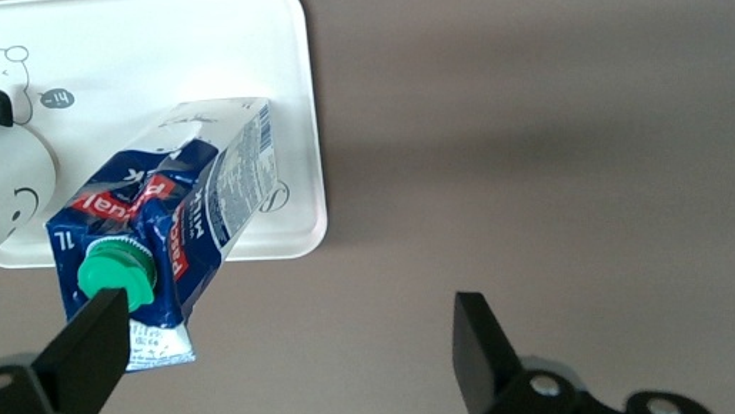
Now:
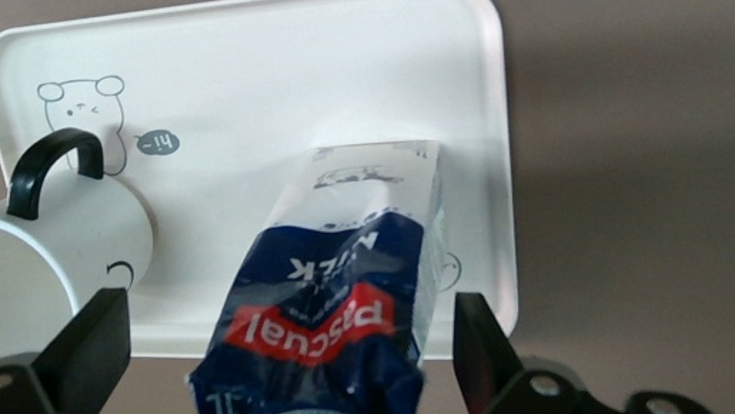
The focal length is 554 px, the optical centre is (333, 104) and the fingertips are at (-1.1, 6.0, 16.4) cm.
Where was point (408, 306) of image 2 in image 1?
[187, 190]
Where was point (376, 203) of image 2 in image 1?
[191, 135]
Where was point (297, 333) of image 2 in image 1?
[119, 206]
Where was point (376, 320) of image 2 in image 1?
[156, 192]
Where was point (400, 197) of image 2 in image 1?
[208, 131]
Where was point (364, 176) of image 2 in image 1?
[192, 118]
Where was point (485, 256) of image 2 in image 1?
[305, 183]
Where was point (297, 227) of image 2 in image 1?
[138, 151]
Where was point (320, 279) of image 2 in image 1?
[144, 179]
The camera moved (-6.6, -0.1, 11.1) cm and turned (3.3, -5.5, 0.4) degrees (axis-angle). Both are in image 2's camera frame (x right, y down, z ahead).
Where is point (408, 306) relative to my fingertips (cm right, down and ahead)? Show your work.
Same point in image 1: (187, 190)
Lens distortion: small
With the camera's turn undone = (187, 190) rotated by (-3.3, 5.5, -0.4) degrees = (242, 222)
Disparity in x = 242 − 408 = -166 px
Pixels from centre = 242 − 333 = -91 px
Depth = (focal length × move right − pixels from centre × move ahead) / disparity = (554 × (-6.6) − (-91) × 11.1) / (-166) = (-3656.4 − (-1010.1)) / (-166) = -2646.3 / (-166) = 15.9 cm
Right of the camera = (x − centre x) × depth / focal length = (408 − 333) × 15.9 / 554 = 2.2 cm
Down from the camera = (y − centre y) × depth / focal length = (306 − 104) × 15.9 / 554 = 5.8 cm
From the fingertips = (right, down, depth) − fingertips = (2.2, 5.8, 15.9) − (-1.1, 6.0, 16.4) = (3.3, -0.2, -0.5) cm
Between the fingers? maybe
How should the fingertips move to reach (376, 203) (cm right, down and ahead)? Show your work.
Same point in image 1: (191, 135)
Lens distortion: small
With the camera's turn undone = (191, 135) rotated by (-3.3, 5.5, -0.4) degrees = (246, 167)
Disparity in x = 246 − 376 = -130 px
Pixels from centre = 246 − 333 = -87 px
Depth = (focal length × move right − pixels from centre × move ahead) / disparity = (554 × (-6.6) − (-87) × 11.1) / (-130) = (-3656.4 − (-965.7)) / (-130) = -2690.7 / (-130) = 20.7 cm
Right of the camera = (x − centre x) × depth / focal length = (376 − 333) × 20.7 / 554 = 1.6 cm
Down from the camera = (y − centre y) × depth / focal length = (203 − 104) × 20.7 / 554 = 3.7 cm
From the fingertips = (right, down, depth) − fingertips = (1.6, 3.7, 20.7) − (-1.1, 6.0, 16.4) = (2.7, -2.3, 4.3) cm
Between the fingers? no
